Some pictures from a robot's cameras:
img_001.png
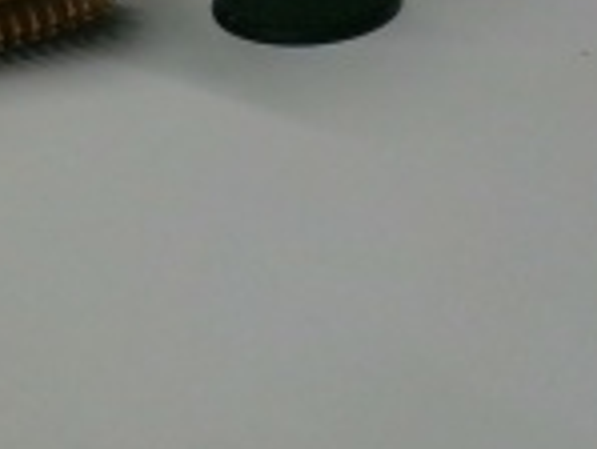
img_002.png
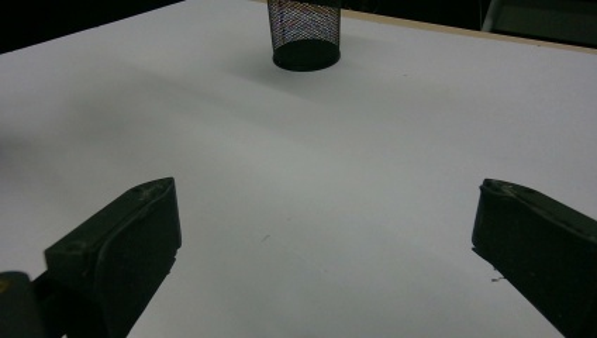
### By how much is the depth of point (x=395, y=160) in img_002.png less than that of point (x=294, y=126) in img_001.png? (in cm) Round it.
8 cm.

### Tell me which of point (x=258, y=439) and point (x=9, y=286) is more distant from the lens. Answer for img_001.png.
Point (x=9, y=286).

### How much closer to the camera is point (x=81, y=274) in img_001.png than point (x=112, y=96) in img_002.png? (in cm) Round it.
8 cm.

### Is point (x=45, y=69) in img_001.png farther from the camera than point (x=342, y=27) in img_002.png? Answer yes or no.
No.

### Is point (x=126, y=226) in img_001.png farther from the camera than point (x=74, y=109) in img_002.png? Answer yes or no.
No.

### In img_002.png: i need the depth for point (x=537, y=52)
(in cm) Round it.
Approx. 35 cm.

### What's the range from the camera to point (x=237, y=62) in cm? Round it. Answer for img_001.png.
Approx. 36 cm.

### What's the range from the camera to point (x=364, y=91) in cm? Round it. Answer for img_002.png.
Approx. 31 cm.

